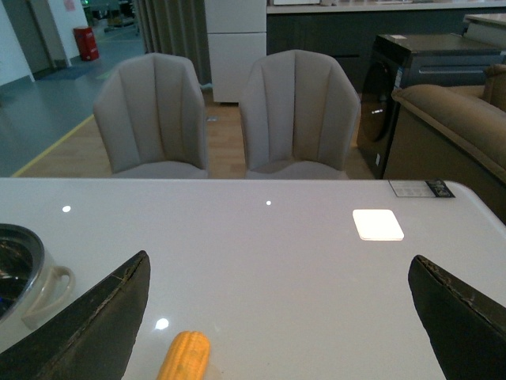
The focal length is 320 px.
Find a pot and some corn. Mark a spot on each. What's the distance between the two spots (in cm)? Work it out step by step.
Pot: pixel (35, 286), depth ~ 36.4 cm
Corn: pixel (185, 363), depth ~ 35.9 cm
Difference across the image ~ 19.6 cm
Depth difference = 36.4 - 35.9 = 0.5 cm
Distance = sqrt(difference across the image**2 + depth difference**2) = sqrt(19.6**2 + 0.5**2) = 19.6 cm
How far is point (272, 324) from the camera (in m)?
0.464
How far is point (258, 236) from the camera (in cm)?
63.8
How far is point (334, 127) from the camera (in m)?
1.197
